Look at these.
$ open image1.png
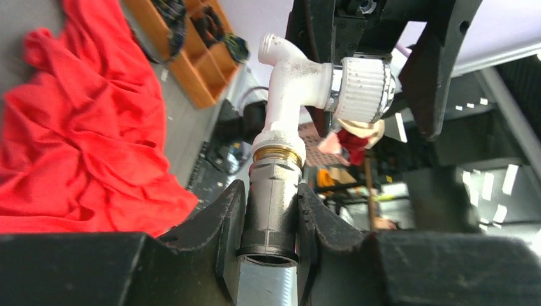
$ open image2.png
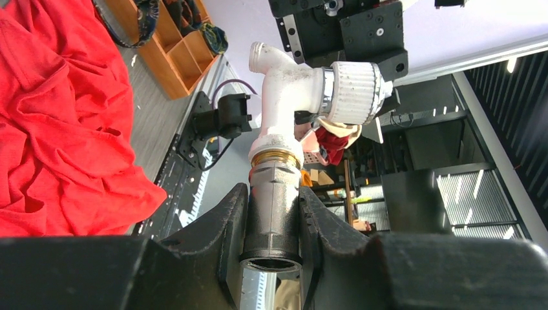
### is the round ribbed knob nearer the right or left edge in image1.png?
Right

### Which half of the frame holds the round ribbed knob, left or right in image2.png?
Right

